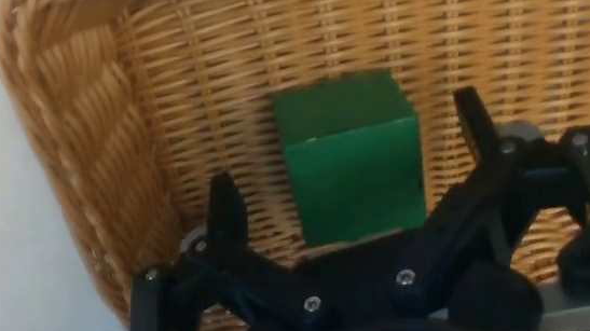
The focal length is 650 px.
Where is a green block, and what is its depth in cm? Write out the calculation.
Position in the image: (352, 156)
Opposite edges: (290, 173), (420, 142)
Apparent size = sqrt((420 - 290)^2 + (173 - 142)^2) = 134 px
Physical size: about 4.9 cm
Depth = focal length * physical size / apparent size = 650 * 4.9 / 134 = 23.8 cm
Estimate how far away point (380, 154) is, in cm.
24.4
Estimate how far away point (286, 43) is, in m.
0.272
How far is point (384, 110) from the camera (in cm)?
24.6
